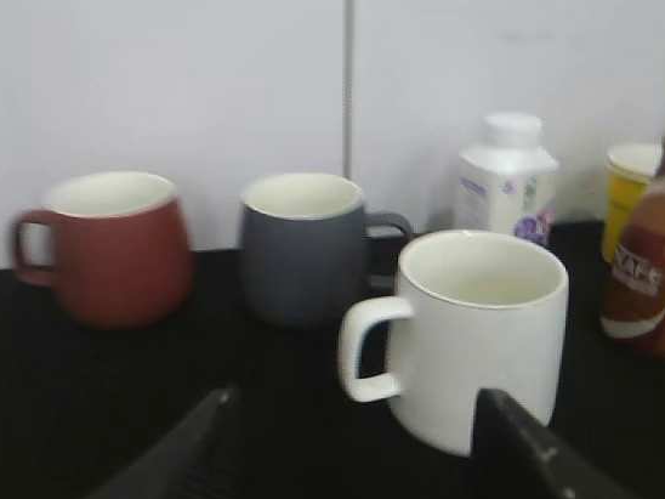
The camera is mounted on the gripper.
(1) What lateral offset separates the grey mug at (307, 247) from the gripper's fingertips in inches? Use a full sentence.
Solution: The lateral offset of the grey mug at (307, 247) from the gripper fingertips is 1.0 inches left.
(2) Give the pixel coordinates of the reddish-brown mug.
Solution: (113, 247)
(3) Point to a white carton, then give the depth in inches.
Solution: (506, 176), 16.2 inches
